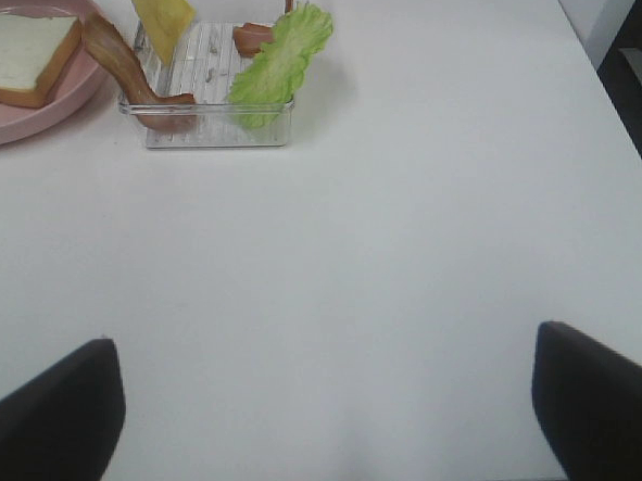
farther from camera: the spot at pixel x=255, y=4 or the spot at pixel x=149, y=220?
the spot at pixel x=255, y=4
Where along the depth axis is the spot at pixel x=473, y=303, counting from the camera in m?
0.367 metres
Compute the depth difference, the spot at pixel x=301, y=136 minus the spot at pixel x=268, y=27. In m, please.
-0.070 metres
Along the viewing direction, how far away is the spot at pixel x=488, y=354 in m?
0.347 metres
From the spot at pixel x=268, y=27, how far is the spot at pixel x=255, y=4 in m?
0.049 metres
